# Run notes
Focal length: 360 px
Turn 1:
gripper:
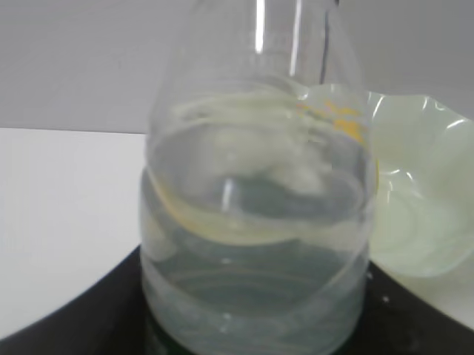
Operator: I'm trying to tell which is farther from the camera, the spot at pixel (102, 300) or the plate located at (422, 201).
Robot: the plate located at (422, 201)
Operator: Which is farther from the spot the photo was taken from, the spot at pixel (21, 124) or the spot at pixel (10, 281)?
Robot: the spot at pixel (21, 124)
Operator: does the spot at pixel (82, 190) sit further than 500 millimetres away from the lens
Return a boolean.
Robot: false
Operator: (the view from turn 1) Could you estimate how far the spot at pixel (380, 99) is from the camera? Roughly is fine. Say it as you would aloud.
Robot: three hundred one millimetres
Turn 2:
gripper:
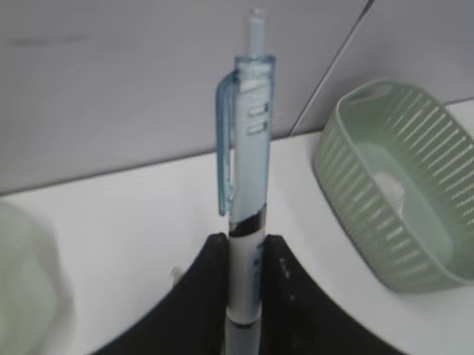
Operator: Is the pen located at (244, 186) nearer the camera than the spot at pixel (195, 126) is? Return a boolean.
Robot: true
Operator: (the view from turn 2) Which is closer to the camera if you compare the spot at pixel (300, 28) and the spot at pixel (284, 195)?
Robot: the spot at pixel (300, 28)
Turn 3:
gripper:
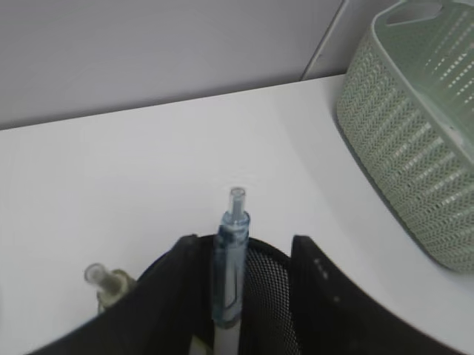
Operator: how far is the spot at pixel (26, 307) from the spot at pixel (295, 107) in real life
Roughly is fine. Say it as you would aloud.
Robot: two hundred forty-nine millimetres
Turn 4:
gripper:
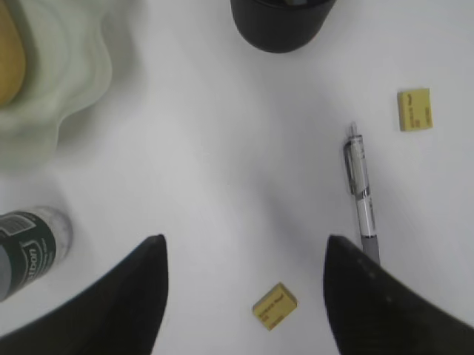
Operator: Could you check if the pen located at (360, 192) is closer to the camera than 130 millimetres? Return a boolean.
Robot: false
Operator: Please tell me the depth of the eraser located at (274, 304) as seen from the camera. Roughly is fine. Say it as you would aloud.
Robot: three hundred two millimetres
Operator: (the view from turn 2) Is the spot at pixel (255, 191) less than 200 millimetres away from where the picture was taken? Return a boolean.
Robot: true
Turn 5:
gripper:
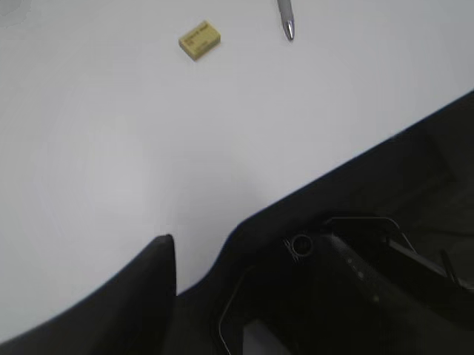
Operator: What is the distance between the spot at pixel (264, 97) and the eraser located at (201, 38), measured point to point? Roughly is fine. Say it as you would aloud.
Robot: seventy-six millimetres
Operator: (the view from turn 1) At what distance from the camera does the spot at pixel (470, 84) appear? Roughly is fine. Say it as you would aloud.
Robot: three hundred sixteen millimetres
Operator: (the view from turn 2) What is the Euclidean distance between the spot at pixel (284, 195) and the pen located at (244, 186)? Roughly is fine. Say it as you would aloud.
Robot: three hundred thirteen millimetres
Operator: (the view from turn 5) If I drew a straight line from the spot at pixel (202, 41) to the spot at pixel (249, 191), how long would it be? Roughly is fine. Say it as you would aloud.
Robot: one hundred thirty-nine millimetres
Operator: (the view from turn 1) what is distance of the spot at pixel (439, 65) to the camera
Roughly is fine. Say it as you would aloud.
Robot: three hundred nine millimetres
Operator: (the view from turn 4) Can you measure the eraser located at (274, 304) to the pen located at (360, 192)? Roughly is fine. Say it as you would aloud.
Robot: one hundred sixteen millimetres
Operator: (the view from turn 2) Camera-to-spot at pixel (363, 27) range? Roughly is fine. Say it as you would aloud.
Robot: three hundred thirty-three millimetres
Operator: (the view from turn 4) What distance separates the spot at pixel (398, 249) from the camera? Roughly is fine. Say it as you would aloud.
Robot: three hundred four millimetres
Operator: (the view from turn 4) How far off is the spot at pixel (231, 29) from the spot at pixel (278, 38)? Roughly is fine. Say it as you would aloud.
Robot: forty-nine millimetres
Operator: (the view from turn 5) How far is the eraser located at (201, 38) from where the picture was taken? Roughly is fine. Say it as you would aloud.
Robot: three hundred twenty-four millimetres
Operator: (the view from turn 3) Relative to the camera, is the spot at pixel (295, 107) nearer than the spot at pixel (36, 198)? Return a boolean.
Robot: false
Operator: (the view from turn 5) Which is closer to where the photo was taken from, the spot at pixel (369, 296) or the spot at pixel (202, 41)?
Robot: the spot at pixel (369, 296)
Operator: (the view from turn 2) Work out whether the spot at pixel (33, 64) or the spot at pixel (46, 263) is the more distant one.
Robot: the spot at pixel (46, 263)
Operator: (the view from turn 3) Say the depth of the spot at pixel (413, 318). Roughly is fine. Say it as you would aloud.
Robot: two hundred fifty-six millimetres
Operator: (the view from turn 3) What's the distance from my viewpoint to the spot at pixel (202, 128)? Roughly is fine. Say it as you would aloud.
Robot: two hundred ninety-four millimetres
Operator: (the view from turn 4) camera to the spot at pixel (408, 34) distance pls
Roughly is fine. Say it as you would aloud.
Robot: two hundred ninety-five millimetres
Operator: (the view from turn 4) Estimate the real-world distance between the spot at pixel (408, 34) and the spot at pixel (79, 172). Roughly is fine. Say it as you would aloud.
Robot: two hundred ninety-four millimetres
